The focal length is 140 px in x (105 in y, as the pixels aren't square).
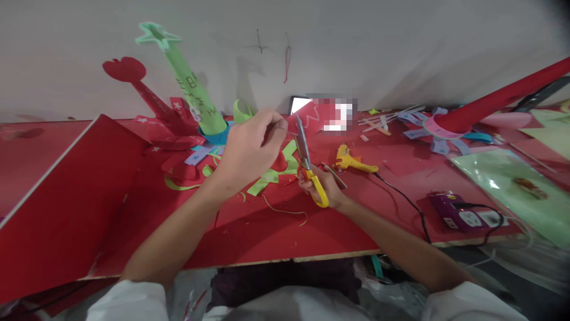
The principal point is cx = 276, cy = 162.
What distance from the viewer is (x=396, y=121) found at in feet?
1.719

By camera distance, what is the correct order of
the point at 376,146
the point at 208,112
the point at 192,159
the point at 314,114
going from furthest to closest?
the point at 376,146, the point at 192,159, the point at 208,112, the point at 314,114

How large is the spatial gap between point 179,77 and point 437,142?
0.726 meters

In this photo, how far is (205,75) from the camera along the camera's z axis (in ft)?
1.263

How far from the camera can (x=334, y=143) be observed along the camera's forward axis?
0.461 m

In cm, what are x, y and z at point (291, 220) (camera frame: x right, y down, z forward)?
(3.4, 17.5, 32.2)

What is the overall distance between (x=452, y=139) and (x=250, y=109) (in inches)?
26.67

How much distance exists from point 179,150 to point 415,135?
745 mm

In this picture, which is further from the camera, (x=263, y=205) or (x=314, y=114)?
(x=263, y=205)

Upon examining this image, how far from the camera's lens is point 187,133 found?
0.461m

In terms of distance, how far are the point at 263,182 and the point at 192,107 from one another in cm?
28.4

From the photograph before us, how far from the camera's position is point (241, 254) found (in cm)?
28.5

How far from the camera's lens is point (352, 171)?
15.46 inches

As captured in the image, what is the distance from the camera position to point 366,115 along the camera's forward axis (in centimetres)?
56.1

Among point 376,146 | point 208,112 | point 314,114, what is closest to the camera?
point 314,114

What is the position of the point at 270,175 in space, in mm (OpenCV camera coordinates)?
(-17, 46, 379)

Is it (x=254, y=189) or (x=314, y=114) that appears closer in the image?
(x=314, y=114)

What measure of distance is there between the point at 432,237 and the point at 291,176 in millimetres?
371

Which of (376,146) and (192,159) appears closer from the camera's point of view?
(192,159)

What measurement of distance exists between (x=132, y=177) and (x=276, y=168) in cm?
39.6

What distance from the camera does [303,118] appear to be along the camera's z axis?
0.189 m

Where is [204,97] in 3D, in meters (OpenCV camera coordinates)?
(-0.155, -0.183, 0.304)

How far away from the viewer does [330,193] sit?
0.271 meters
